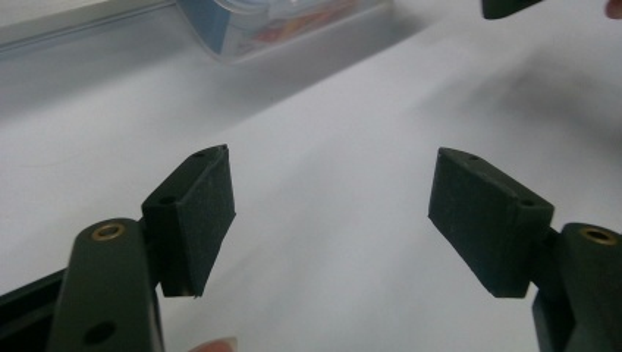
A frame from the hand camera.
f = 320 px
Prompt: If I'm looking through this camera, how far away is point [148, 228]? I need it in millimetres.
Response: It's about 72 millimetres away.

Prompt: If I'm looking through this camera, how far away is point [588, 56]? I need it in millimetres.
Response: It's about 334 millimetres away.

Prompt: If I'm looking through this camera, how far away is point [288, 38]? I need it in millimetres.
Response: It's about 231 millimetres away.

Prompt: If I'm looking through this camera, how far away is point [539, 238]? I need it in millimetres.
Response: It's about 74 millimetres away.

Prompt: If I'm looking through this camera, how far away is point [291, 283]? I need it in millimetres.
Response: It's about 148 millimetres away.

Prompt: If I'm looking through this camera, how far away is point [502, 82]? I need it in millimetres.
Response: It's about 271 millimetres away.

